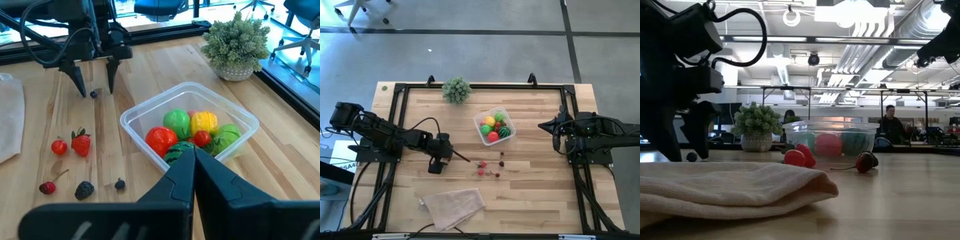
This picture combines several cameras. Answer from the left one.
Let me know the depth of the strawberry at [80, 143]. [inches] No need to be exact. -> 15
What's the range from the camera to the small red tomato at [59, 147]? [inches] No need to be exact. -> 15
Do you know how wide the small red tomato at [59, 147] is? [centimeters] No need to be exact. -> 3
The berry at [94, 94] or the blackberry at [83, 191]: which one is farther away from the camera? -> berry
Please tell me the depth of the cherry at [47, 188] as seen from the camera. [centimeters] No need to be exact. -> 32
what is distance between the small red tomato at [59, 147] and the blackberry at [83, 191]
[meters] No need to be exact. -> 0.10
